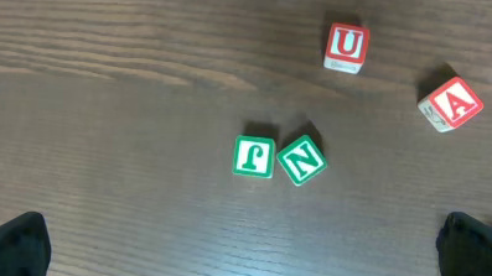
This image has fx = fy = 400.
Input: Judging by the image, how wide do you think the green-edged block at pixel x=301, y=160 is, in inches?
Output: roughly 1.1 inches
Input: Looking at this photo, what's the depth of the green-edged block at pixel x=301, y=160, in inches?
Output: roughly 12.1 inches
